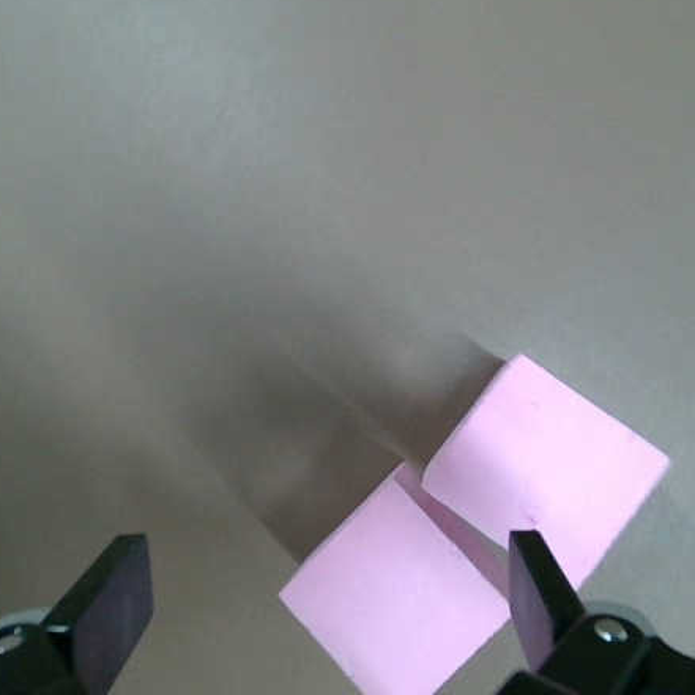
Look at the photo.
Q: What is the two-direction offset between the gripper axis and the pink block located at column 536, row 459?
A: Right 7.0 centimeters, then up 0.4 centimeters
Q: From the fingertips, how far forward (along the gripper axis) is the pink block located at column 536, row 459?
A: About 5.2 centimeters
